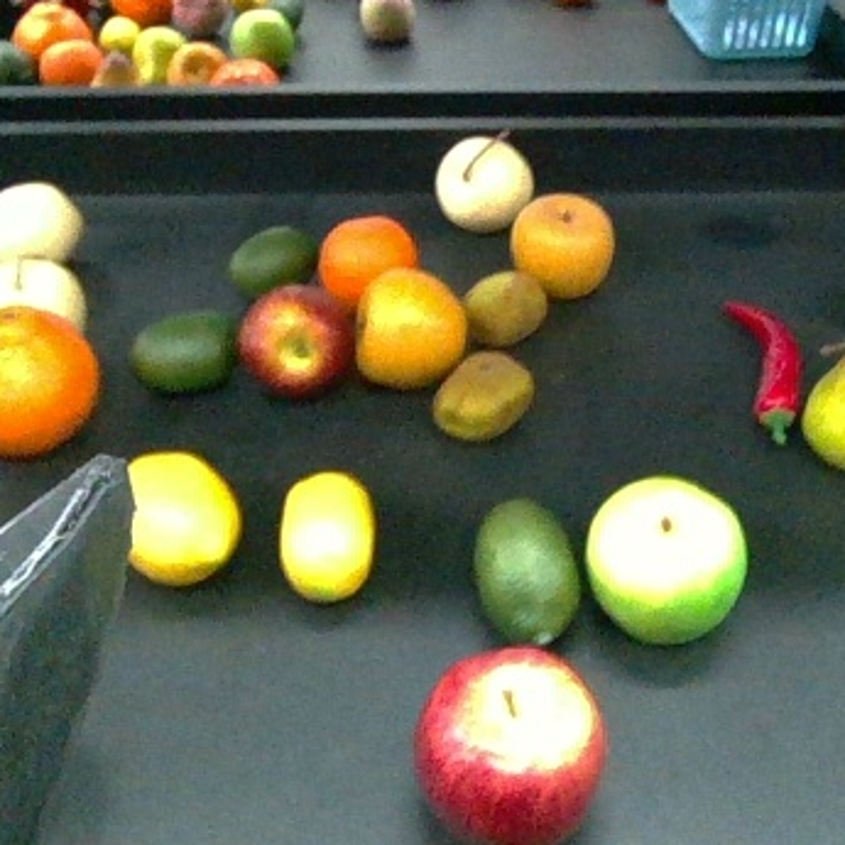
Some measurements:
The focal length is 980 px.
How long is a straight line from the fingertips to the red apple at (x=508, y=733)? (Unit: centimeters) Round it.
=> About 37 cm straight-line.
